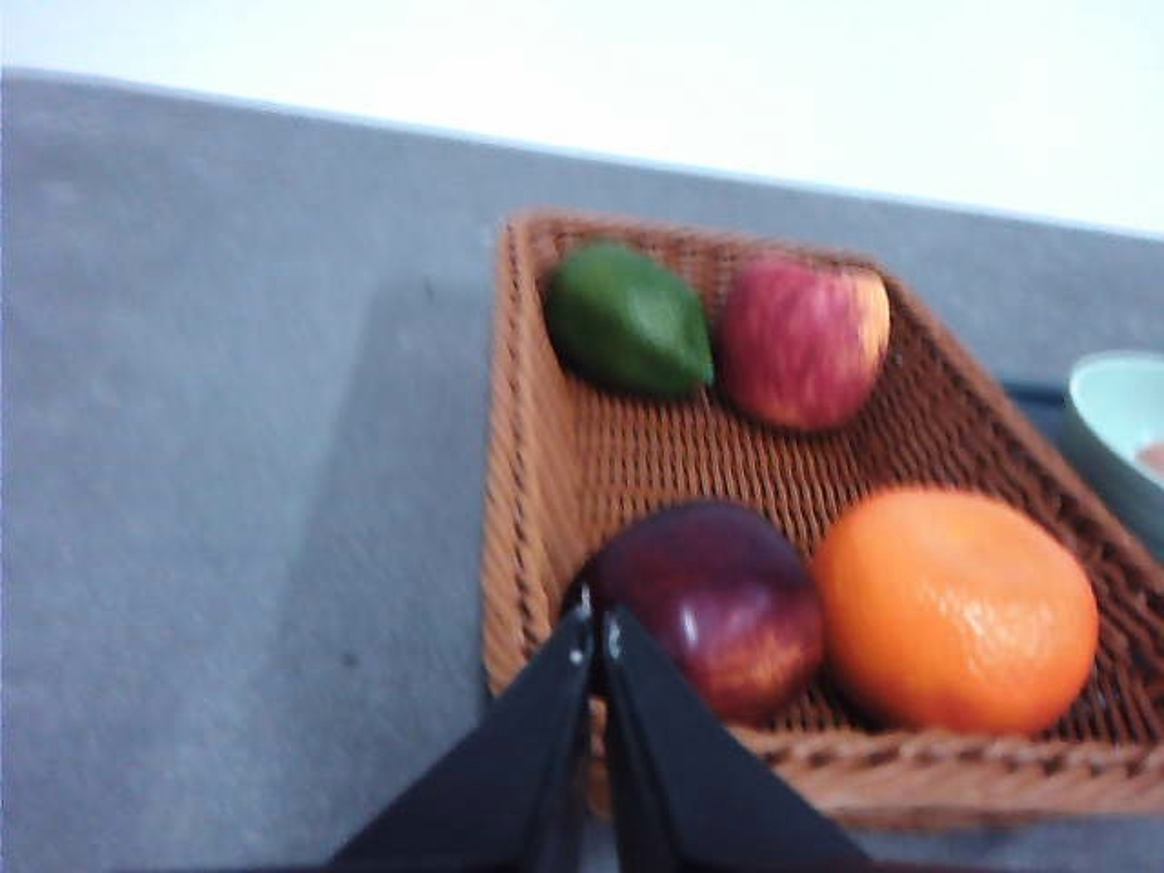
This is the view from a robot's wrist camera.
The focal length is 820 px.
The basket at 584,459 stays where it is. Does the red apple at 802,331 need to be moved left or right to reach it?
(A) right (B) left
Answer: B
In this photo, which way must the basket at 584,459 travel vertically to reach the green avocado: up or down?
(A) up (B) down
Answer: A
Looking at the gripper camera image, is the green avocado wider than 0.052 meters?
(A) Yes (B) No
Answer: A
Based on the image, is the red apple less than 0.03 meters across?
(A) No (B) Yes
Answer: A
